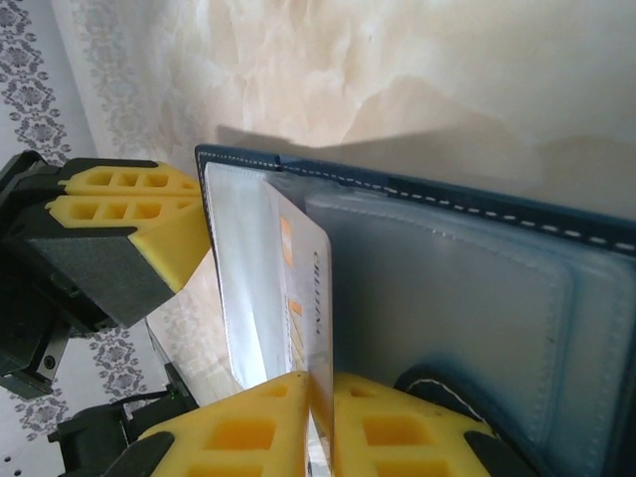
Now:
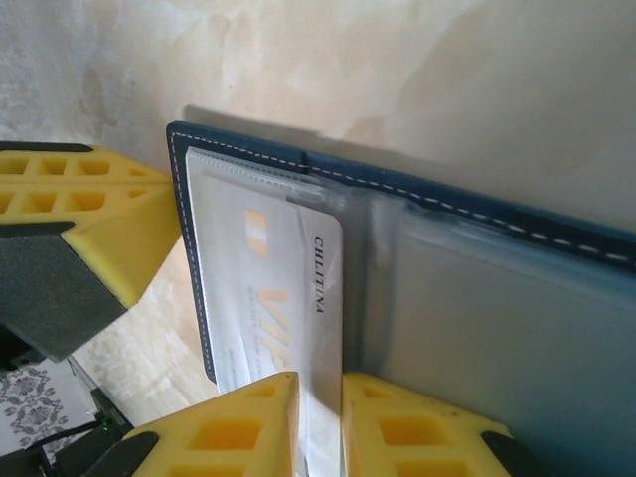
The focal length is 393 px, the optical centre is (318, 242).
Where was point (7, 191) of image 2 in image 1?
[94, 202]
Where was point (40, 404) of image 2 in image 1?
[126, 372]
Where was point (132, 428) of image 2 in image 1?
[194, 402]
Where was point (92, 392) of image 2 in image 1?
[166, 365]
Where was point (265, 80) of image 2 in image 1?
[267, 126]
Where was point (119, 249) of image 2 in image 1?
[168, 246]
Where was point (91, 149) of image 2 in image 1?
[157, 165]
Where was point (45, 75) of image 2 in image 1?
[138, 101]
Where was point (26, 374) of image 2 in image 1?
[117, 344]
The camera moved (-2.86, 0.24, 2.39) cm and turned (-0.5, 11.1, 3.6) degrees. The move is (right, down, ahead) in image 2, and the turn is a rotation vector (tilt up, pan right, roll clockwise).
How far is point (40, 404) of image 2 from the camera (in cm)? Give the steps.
Match in image 1: (126, 372)
Lens distortion: small
With the camera's turn undone = (126, 372) rotated by (0.5, -11.1, -3.6) degrees = (31, 400)
Shift in x = 31 - 40 = -9 px, too small to triangulate
Estimated depth ≈ 64.4 cm
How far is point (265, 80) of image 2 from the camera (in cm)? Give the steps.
Match in image 1: (267, 126)
Lens distortion: small
With the camera's turn undone = (267, 126) rotated by (0.5, -11.1, -3.6) degrees = (178, 123)
Shift in x = 178 - 265 = -87 px
Pixels from centre = 178 - 318 = -140 px
Depth = (focal length * move right - pixels from centre * move ahead) / shift = (393 * (-2.86) - (-140) * 2.39) / (-87) = (-1123.98 - (-334.6)) / (-87) = -789.38 / (-87) = 9.1 cm
